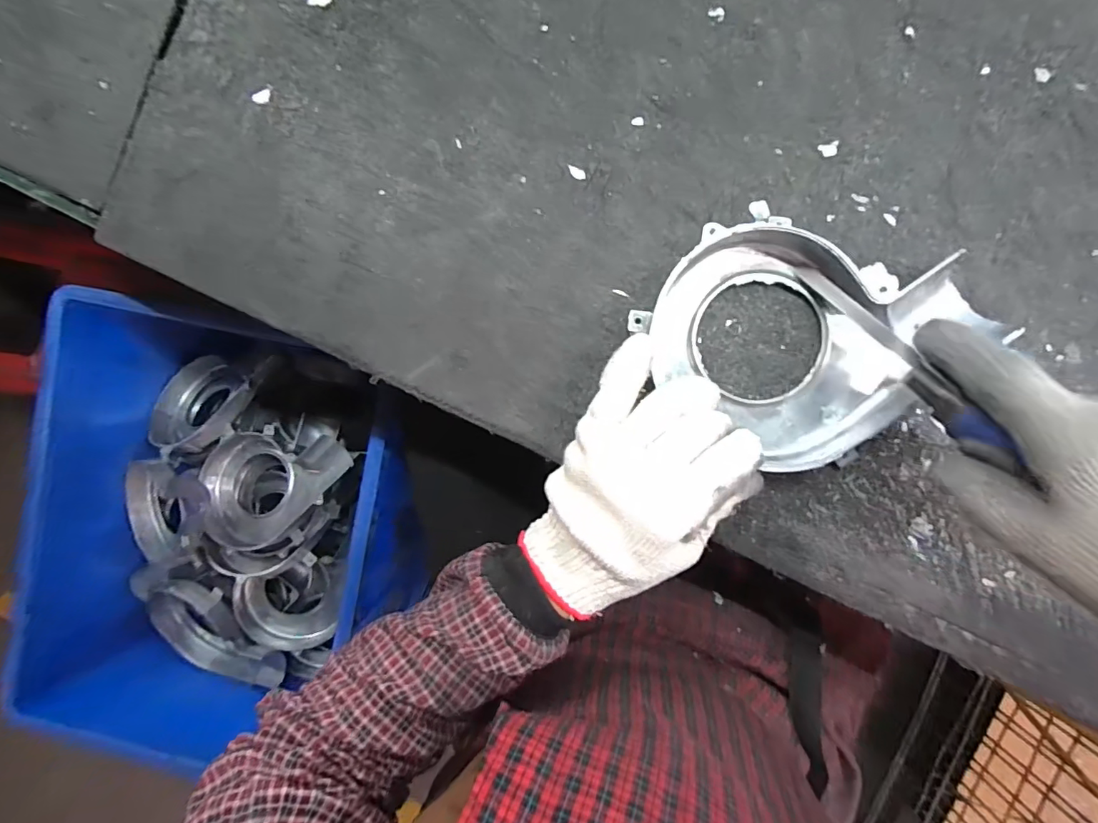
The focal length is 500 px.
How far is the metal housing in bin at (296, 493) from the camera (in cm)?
65.7
